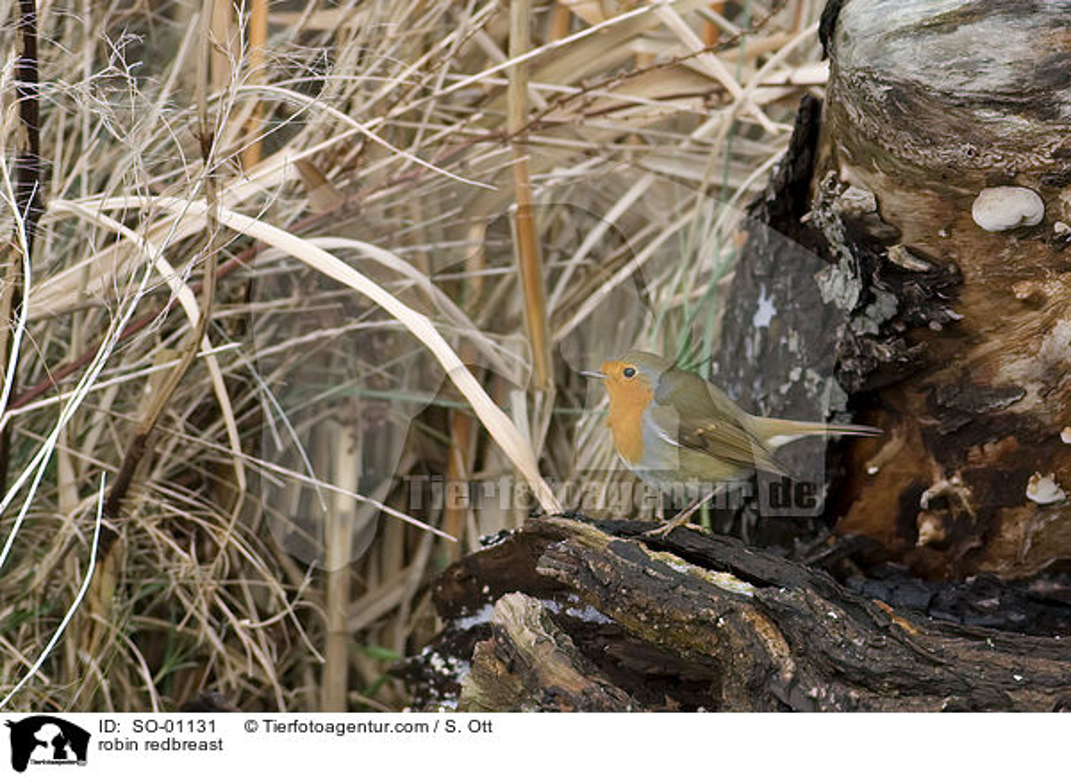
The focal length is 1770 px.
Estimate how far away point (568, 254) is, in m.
0.913
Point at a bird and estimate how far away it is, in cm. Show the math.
Location: (693, 429)
Edge pixels: (582, 372), (882, 433)
Span in the image = √((882 − 582)² + (433 − 372)²) = 306 px
Physical span ≈ 13.7 cm
Distance = focal length × physical span / span in the image = 1770 × 13.7 / 306 = 79.2 cm
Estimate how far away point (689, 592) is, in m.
0.743
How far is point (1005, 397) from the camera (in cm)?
80.6
